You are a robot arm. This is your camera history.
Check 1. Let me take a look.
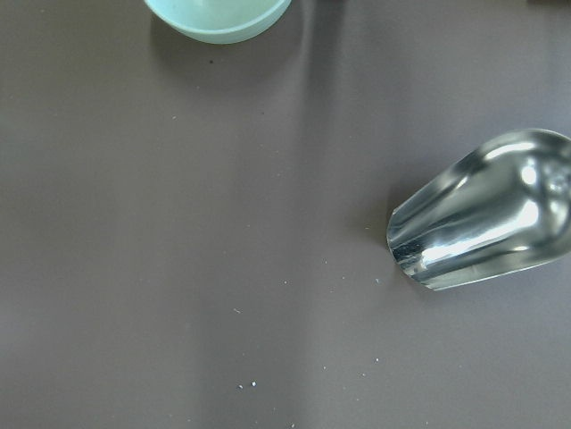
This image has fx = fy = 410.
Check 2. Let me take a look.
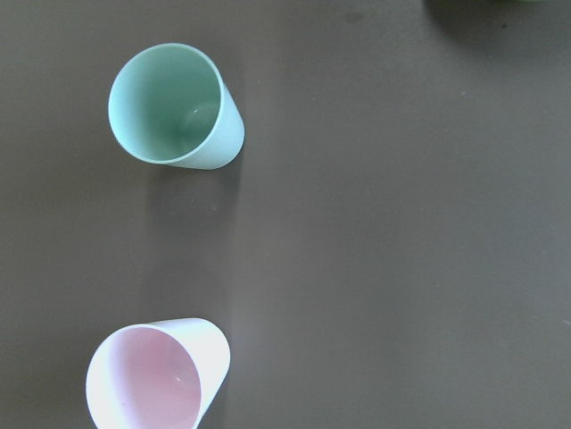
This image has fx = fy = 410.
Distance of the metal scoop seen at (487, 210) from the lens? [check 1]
The depth is 306 mm.
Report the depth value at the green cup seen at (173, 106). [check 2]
321 mm or so.
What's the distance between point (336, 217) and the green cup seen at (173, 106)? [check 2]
Just about 152 mm.
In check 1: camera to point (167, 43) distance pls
It's 366 mm away.
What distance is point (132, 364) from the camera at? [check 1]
About 348 mm from the camera.
